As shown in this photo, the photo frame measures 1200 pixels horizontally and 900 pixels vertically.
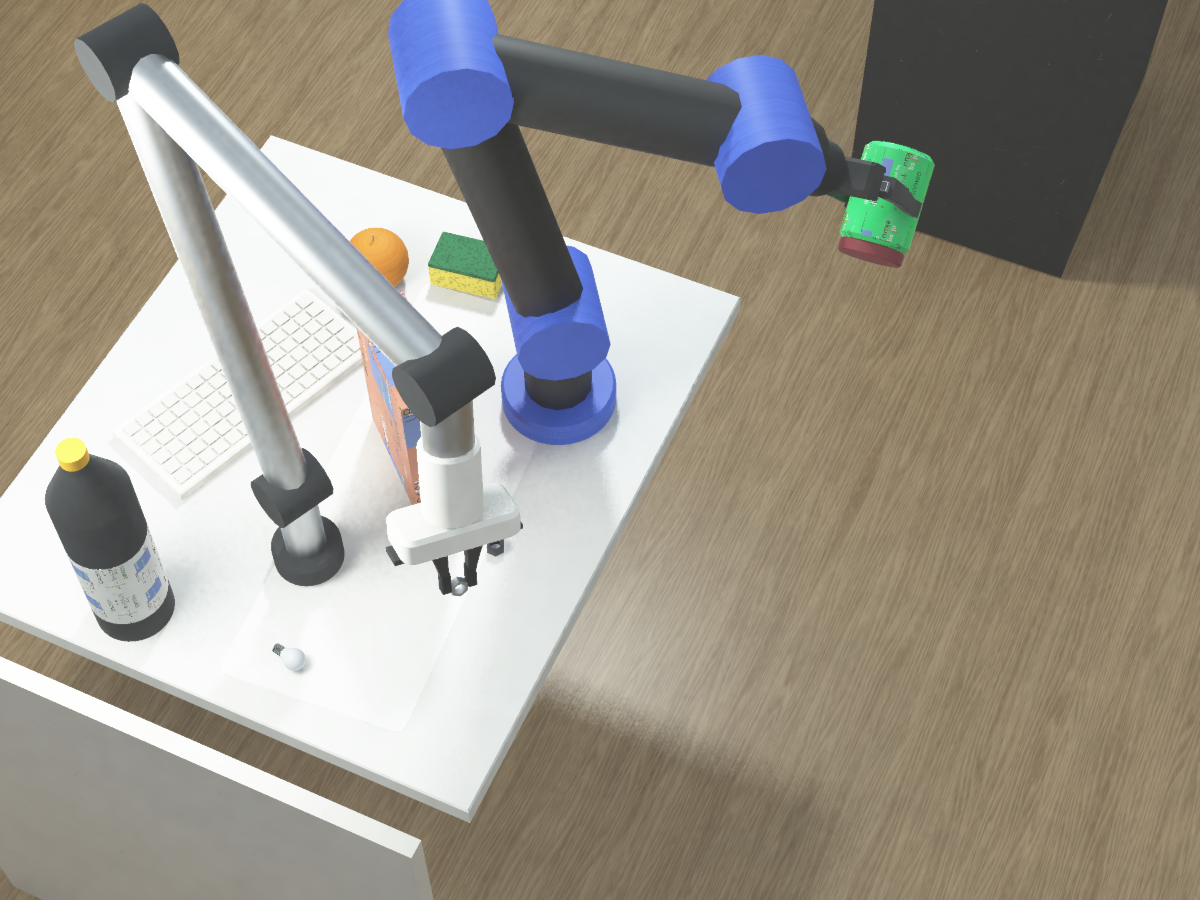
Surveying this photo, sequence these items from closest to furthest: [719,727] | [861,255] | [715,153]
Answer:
[715,153], [861,255], [719,727]

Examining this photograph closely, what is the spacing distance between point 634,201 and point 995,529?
33.88 inches

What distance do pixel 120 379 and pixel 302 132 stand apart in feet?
3.932

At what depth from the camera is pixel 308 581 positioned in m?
2.163

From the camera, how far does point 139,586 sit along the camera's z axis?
2.061 metres

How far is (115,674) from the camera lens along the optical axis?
283.5cm

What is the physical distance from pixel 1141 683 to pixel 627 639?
2.455 ft

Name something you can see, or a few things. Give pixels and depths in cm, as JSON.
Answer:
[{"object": "sponge", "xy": [464, 266], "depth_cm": 238.4}, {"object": "jar", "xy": [881, 218], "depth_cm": 209.9}]

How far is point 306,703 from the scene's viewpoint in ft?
6.872

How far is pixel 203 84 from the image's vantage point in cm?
350.7

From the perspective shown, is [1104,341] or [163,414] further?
[1104,341]

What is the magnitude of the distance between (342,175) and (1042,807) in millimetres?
1292

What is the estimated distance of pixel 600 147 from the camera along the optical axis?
3.414 m

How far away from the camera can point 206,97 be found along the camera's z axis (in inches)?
65.22

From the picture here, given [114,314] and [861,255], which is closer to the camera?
[861,255]

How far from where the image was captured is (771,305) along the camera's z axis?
10.538ft

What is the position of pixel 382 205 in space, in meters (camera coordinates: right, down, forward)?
(-0.279, -0.314, 2.494)

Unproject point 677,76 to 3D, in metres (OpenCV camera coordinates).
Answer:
(0.074, -0.358, 1.864)
